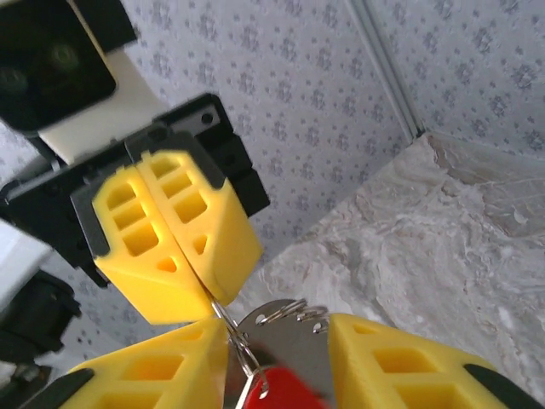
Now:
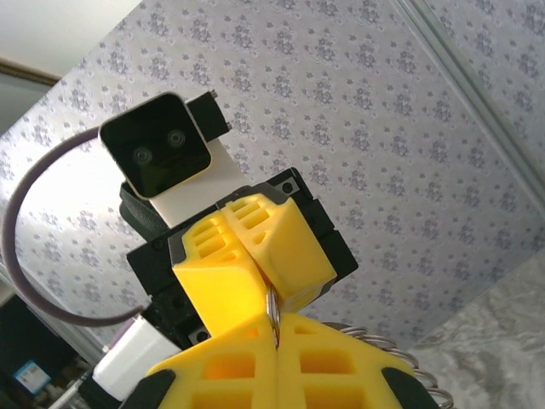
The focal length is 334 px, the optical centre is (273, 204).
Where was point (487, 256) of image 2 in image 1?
[357, 161]
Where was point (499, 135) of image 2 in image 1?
[376, 48]
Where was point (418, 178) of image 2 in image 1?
[304, 85]
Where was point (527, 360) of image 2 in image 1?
[379, 240]
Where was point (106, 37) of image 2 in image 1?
out of view
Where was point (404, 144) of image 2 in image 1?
[293, 48]
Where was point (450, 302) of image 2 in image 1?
[326, 202]
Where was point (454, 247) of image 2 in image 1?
[331, 153]
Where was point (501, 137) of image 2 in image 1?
[378, 49]
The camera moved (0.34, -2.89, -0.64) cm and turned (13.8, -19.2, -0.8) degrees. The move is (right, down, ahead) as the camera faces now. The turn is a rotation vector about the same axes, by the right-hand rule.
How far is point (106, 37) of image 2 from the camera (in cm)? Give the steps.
Same point in image 1: out of view, so can't triangulate
Estimated depth ≈ 67.9 cm
